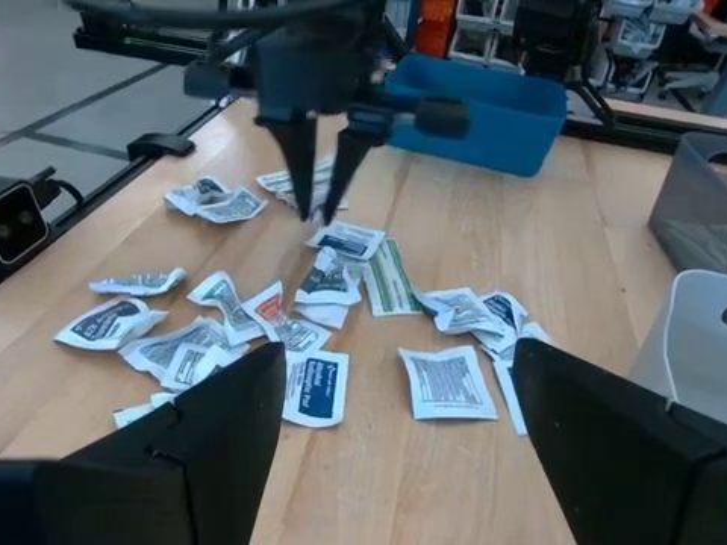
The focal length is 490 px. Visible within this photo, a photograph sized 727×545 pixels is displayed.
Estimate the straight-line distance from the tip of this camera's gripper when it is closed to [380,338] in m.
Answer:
0.206

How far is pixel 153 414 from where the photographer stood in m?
0.070

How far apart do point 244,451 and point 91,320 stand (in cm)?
25.7

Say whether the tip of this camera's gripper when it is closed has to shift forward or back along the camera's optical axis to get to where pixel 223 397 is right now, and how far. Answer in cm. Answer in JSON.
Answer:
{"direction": "back", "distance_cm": 3.4}

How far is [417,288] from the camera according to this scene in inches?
13.99

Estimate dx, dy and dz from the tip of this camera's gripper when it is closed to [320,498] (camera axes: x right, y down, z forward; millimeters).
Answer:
(-28, 87, 119)

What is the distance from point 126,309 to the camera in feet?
0.981

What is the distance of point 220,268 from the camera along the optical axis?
0.347 meters

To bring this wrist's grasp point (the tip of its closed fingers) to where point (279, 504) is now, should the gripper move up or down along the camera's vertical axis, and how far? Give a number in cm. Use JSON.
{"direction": "down", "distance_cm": 8.8}

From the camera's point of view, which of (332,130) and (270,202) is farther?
(332,130)

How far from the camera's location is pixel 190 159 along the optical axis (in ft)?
1.532

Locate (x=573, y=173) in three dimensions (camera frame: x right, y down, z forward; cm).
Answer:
(22.6, -10.7, 53.4)

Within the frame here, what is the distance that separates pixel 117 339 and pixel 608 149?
571 mm

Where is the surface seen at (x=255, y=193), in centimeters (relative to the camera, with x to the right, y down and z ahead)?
(-9.6, -7.0, 43.2)

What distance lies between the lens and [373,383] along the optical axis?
0.285 metres

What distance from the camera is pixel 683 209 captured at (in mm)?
405

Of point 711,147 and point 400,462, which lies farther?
point 711,147

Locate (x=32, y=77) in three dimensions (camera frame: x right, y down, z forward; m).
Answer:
(-1.764, -1.036, 2.545)

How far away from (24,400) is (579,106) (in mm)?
630

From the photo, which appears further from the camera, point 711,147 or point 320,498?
point 711,147

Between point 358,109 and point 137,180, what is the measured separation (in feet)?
0.765

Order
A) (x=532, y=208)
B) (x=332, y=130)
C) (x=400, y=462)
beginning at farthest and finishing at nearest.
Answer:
(x=332, y=130)
(x=532, y=208)
(x=400, y=462)

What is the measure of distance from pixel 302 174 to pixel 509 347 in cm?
17.7

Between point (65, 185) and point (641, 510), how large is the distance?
422mm

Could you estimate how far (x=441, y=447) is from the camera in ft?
0.845

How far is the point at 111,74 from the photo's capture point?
268.5cm

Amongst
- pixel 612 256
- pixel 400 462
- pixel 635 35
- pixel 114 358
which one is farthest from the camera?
pixel 635 35
